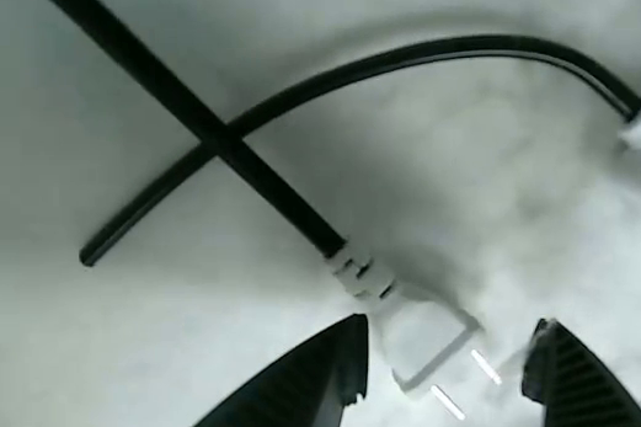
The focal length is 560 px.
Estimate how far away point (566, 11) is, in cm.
13.0
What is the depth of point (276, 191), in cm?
12.2
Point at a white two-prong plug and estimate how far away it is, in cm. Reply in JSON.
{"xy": [431, 339], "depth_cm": 14.3}
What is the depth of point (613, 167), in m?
0.144
